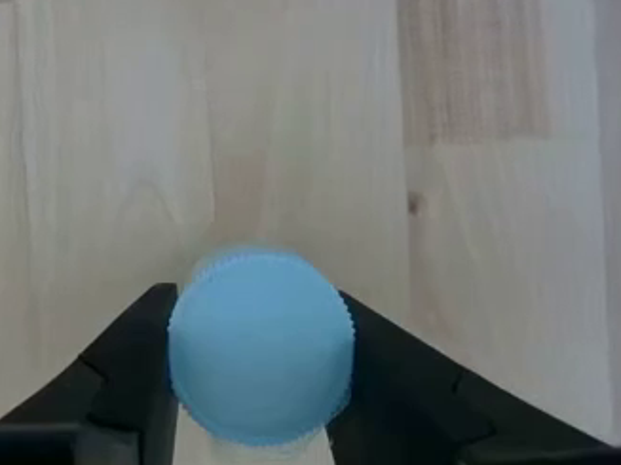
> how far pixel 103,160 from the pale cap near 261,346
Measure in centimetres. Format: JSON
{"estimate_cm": 8.4}
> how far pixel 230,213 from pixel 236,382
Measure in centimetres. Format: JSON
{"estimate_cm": 7.4}
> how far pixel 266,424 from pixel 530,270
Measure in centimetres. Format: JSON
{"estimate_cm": 10.0}
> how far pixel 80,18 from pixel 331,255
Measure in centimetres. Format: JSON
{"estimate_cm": 8.5}
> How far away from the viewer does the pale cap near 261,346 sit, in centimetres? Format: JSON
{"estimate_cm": 8.3}
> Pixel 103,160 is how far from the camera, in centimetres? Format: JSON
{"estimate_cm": 14.6}
